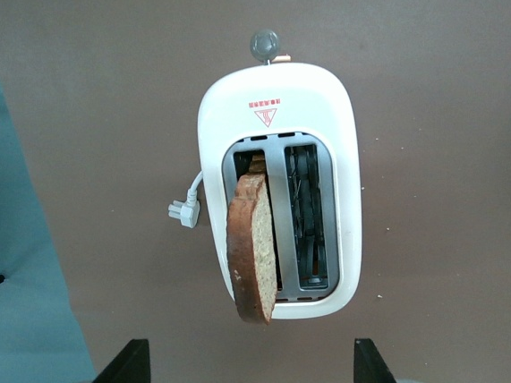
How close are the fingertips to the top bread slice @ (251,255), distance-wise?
~7.1 cm

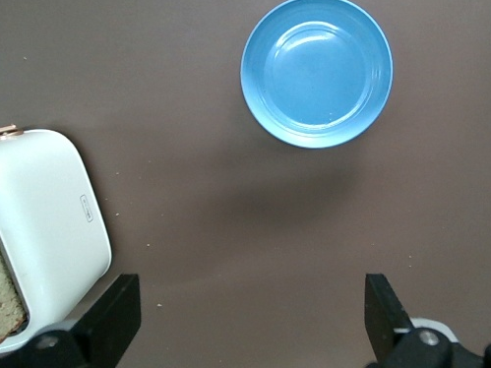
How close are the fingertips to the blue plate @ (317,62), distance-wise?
~39.0 cm

